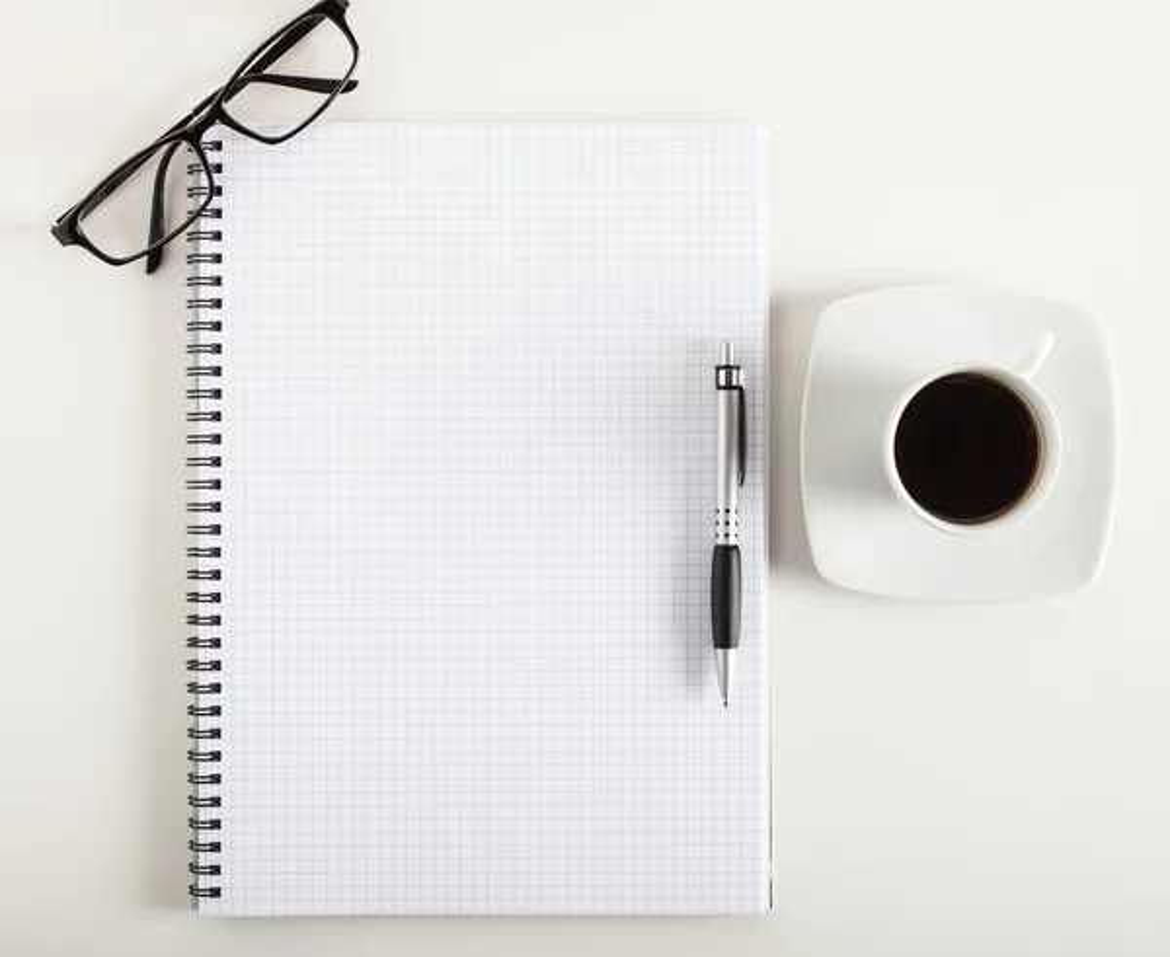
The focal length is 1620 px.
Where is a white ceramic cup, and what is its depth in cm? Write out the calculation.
Location: (1038, 414)
Edges: (919, 517), (1055, 340)
Size in pixels = √((1055 - 919)² + (517 - 340)²) = 223 px
Actual size ≈ 7.8 cm
Depth = focal length × actual size / size in pixels = 1620 × 7.8 / 223 = 56.7 cm
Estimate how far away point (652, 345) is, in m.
0.625
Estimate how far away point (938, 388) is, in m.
0.582
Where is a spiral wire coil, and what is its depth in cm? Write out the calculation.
Location: (205, 533)
Edges: (205, 147), (205, 895)
Size in pixels = 895 - 147 = 748 px
Actual size ≈ 28.9 cm
Depth = focal length × actual size / size in pixels = 1620 × 28.9 / 748 = 62.6 cm
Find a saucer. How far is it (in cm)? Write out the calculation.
Location: (860, 420)
Edges: (837, 303), (1071, 587)
Size in pixels = √((1071 - 837)² + (587 - 303)²) = 368 px
Actual size ≈ 13.7 cm
Depth = focal length × actual size / size in pixels = 1620 × 13.7 / 368 = 60.3 cm
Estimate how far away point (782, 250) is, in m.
0.631
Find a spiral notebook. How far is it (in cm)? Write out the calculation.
Location: (474, 527)
Edges: (468, 913), (480, 129)
Size in pixels = √((480 - 468)² + (913 - 129)²) = 784 px
Actual size ≈ 30.3 cm
Depth = focal length × actual size / size in pixels = 1620 × 30.3 / 784 = 62.6 cm
